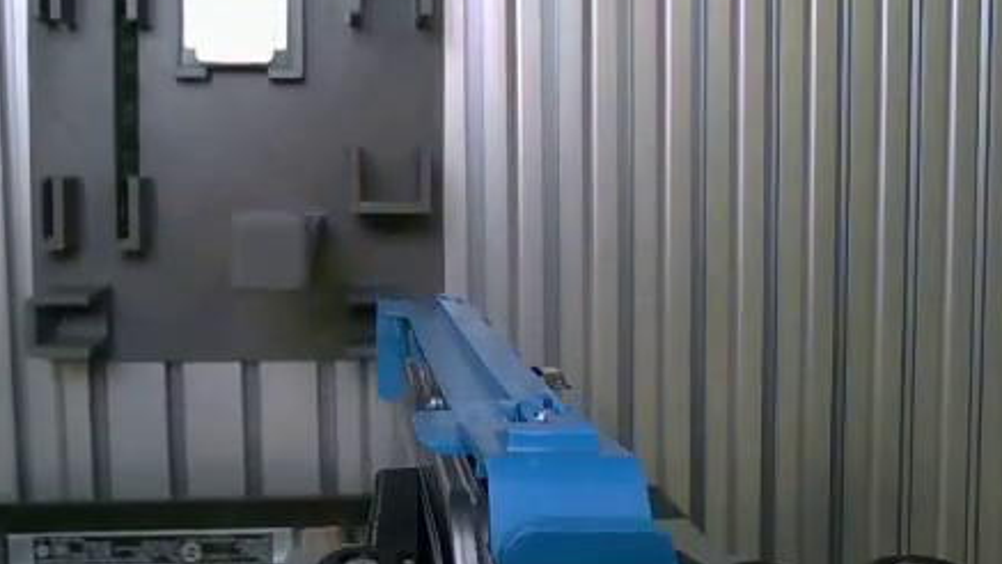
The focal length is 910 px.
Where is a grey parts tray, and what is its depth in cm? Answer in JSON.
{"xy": [235, 88], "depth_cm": 45.4}
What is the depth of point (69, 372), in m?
0.468
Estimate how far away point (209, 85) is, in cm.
45.3
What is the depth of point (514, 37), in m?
0.471
